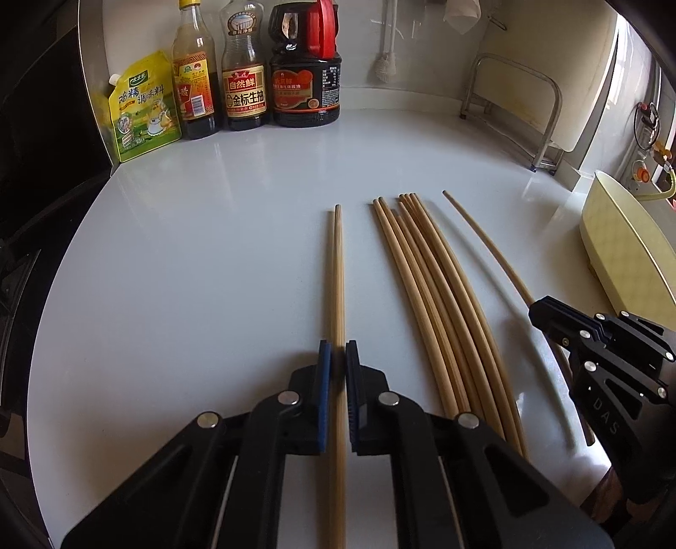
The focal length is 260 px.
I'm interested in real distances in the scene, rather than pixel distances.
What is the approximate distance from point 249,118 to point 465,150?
31.8 cm

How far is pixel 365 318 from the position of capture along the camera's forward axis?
5.82 inches

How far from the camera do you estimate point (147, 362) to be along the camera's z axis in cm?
12.2

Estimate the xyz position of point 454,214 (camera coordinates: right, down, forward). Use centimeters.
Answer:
(10.6, -6.2, 21.0)

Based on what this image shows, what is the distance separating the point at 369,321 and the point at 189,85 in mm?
379

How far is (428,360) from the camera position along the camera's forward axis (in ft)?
0.435

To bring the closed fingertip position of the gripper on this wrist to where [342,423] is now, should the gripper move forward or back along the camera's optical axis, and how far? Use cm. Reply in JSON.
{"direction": "back", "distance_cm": 2.4}

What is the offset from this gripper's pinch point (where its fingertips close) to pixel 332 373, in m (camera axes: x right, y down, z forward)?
(-0.002, 0.009, -0.011)

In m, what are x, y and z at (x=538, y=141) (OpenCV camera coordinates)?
(0.367, -0.260, 0.309)

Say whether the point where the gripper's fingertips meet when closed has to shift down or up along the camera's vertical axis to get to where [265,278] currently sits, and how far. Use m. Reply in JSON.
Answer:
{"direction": "up", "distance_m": 0.038}

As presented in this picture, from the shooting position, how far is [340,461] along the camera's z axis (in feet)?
0.316

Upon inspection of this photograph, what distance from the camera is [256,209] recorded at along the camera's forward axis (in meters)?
0.202

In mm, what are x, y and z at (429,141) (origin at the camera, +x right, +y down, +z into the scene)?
(131, -201, 310)

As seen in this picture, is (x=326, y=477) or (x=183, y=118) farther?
(x=183, y=118)

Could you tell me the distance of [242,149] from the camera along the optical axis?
0.275 metres

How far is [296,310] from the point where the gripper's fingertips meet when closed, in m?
0.035

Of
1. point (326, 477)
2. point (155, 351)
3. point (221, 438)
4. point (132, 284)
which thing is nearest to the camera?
point (221, 438)

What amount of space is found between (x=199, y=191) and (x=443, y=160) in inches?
11.15

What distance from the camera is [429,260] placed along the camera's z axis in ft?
0.548

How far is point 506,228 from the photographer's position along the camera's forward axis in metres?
0.206

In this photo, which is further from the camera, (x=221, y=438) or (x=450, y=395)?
(x=450, y=395)

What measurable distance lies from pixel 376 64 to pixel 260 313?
17.99 inches

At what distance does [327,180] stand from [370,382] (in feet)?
0.640

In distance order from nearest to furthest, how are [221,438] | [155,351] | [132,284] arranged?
1. [221,438]
2. [155,351]
3. [132,284]

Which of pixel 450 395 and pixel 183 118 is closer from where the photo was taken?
pixel 450 395

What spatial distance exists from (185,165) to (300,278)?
240 mm

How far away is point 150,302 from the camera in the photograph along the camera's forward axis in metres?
0.146
